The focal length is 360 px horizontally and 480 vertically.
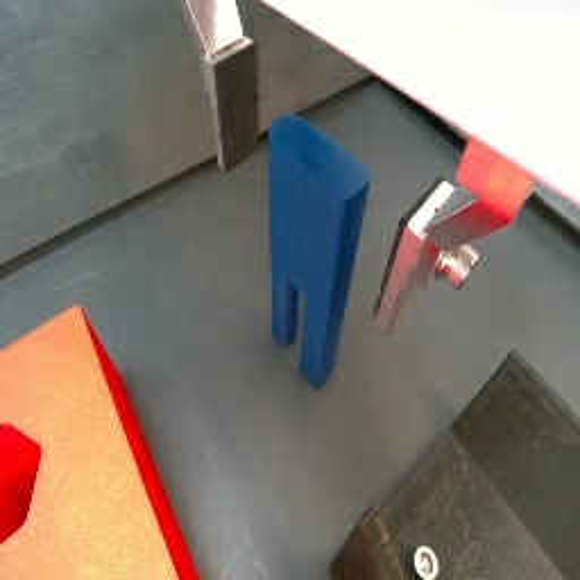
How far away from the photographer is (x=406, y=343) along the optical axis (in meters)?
0.202

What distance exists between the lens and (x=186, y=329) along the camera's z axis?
0.206 m

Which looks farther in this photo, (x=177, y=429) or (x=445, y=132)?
(x=445, y=132)

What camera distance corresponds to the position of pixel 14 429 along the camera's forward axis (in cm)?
13.0

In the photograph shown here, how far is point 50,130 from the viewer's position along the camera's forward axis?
0.723 ft

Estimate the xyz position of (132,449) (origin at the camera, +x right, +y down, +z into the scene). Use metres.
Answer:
(-0.054, 0.043, 0.127)

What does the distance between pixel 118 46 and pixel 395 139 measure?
210mm

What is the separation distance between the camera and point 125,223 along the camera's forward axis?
24.4 centimetres

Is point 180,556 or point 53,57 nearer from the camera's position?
point 180,556

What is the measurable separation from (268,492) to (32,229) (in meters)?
0.189

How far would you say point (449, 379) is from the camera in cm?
19.2

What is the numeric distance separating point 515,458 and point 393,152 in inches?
7.40

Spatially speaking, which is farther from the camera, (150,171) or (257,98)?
(150,171)

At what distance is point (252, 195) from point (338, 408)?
0.435 feet

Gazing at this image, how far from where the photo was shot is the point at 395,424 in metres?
0.180

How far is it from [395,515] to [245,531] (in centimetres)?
6.6

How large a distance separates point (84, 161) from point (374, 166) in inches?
8.08

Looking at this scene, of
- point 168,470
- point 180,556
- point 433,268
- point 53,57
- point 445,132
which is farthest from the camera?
point 445,132

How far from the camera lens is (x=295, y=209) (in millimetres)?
130

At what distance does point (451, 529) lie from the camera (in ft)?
0.498

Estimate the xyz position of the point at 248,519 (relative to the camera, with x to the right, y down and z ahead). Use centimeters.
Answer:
(-1.6, 7.7, 16.0)

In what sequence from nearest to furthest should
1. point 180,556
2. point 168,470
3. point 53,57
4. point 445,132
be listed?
1. point 180,556
2. point 168,470
3. point 53,57
4. point 445,132

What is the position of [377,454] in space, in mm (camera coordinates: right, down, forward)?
(46, 60, 173)
